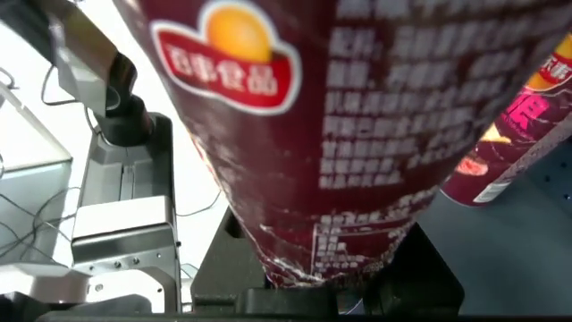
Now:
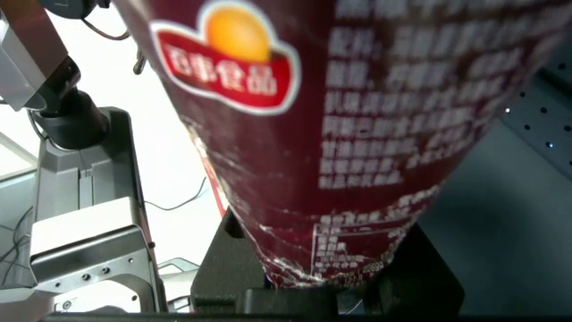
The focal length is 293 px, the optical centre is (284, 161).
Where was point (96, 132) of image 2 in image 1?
[143, 134]
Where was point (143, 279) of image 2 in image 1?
[168, 274]
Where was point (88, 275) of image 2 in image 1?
[119, 264]
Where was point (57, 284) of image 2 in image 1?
[91, 268]
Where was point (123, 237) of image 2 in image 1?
[155, 232]
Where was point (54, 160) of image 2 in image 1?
[102, 154]
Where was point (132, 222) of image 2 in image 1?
[165, 219]
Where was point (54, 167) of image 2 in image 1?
[101, 160]
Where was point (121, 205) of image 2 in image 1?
[157, 202]
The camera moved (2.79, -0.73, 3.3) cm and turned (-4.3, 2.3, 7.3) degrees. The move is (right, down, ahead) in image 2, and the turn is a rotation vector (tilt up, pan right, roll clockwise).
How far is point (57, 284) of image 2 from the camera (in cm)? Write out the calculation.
In image 1: (91, 268)
Lens distortion: small
Corrected for the turn = (91, 268) rotated by (4.3, -2.3, -7.3) degrees = (93, 270)
Parallax in x = 93 - 57 = 36 px
Pixels from centre = 93 - 284 = -191 px
Depth = (focal length × move right - pixels from centre × move ahead) / parallax = (293 × 2.79 - (-191) × 3.3) / 36 = (817.47 - (-630.3)) / 36 = 1447.77 / 36 = 40.2 cm
